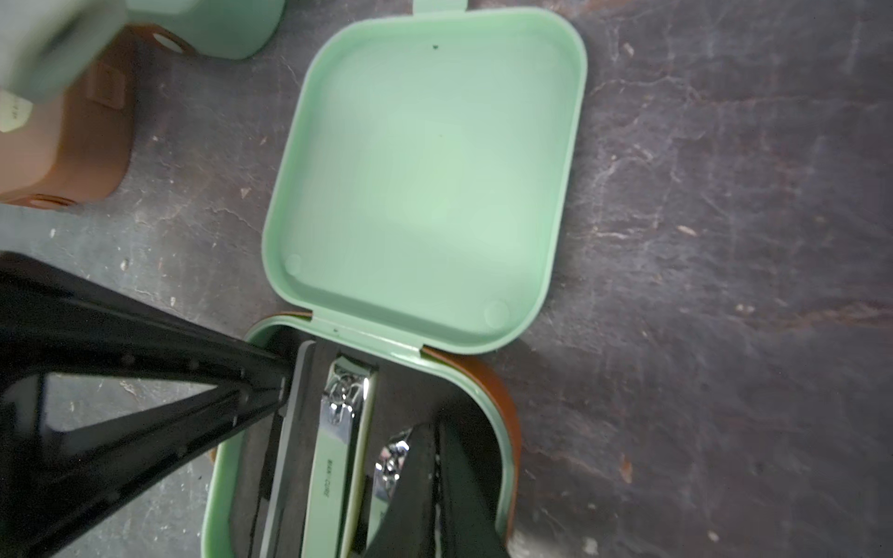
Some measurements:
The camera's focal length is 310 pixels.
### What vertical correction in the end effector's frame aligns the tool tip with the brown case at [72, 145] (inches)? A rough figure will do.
3in up

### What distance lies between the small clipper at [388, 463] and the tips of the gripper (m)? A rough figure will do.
0.02m

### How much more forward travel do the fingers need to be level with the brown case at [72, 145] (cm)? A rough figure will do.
11cm

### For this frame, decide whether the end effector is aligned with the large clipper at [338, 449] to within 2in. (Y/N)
Y

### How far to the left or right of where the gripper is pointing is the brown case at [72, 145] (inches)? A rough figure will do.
8in to the left

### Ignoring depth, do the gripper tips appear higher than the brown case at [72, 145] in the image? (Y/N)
N

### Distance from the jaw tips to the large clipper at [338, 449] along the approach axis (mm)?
9mm

